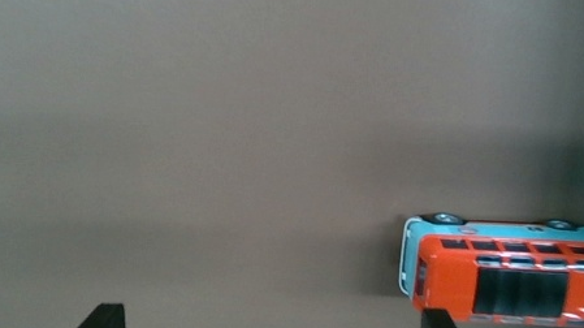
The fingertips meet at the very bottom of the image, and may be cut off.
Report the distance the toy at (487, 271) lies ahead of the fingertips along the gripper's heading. About 0.103 m.
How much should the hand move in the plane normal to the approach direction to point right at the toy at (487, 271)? You'd move 0.107 m to the right and 0.025 m down.
